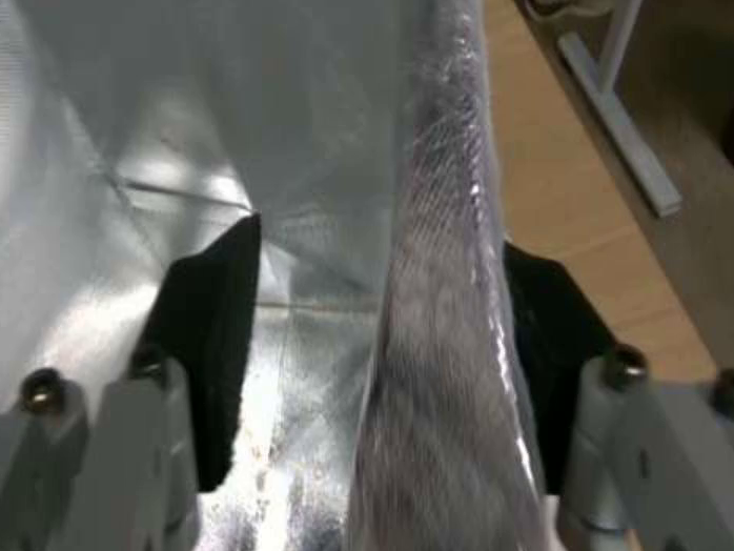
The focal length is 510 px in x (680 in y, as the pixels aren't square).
- camera depth of the surface at (328, 425): 33.8 cm
- farther target (the surface at (267, 491), the surface at (546, 200)): the surface at (546, 200)
- the surface at (732, 118) depth: 127.7 cm
- the surface at (671, 138) or the surface at (507, 95) nearer camera: the surface at (507, 95)
